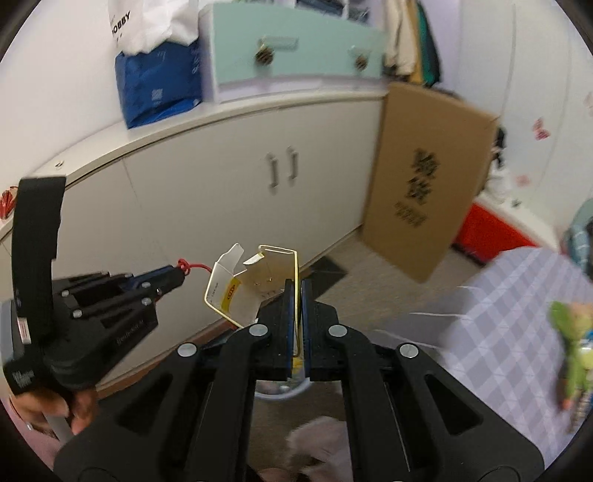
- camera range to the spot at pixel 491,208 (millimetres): 863
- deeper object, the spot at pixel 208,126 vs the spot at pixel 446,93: spot at pixel 446,93
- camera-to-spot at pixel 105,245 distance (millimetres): 367
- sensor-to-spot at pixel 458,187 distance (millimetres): 679
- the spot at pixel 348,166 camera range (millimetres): 837
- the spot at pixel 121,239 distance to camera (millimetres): 391
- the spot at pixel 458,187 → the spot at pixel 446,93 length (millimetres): 694
